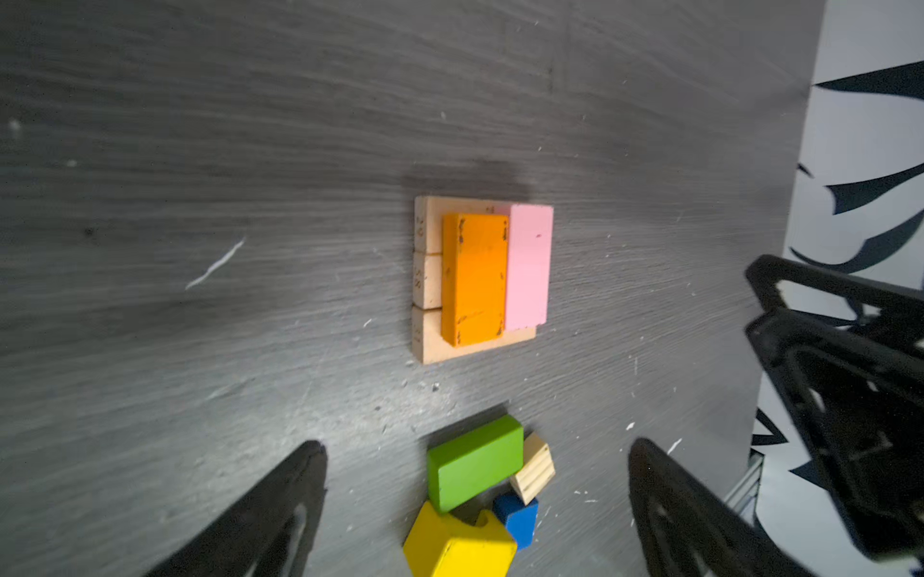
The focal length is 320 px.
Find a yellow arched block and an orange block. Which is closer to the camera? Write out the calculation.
Yellow arched block: pixel (450, 547), depth ≈ 16.7 cm
Orange block: pixel (473, 233), depth ≈ 14.5 cm
Depths: 14.5 < 16.7
Closer: orange block
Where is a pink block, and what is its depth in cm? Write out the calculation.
Pixel: (531, 217)
Edge pixels: (525, 204), (532, 326)
Size in the image = √((532 - 525)² + (326 - 204)²) = 122 px
Physical size ≈ 6.0 cm
Depth = focal length × physical size / size in the image = 320 × 6.0 / 122 = 15.7 cm
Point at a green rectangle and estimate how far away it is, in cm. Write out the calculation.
Pixel: (469, 463)
Edge pixels: (428, 485), (523, 442)
Size in the image = √((523 - 428)² + (485 - 442)²) = 104 px
Physical size ≈ 6.2 cm
Depth = focal length × physical size / size in the image = 320 × 6.2 / 104 = 19.1 cm
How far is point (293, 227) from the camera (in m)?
0.13
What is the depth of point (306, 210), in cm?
13.3
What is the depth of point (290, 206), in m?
0.13
